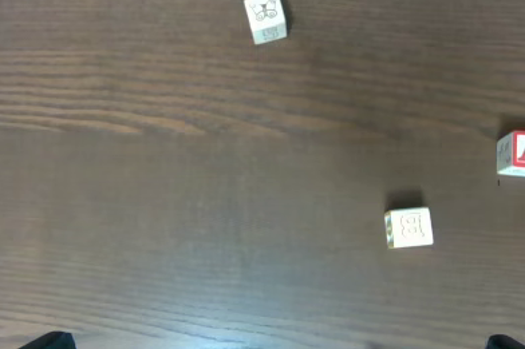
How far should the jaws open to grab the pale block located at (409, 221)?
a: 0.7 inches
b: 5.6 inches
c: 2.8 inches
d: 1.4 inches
d

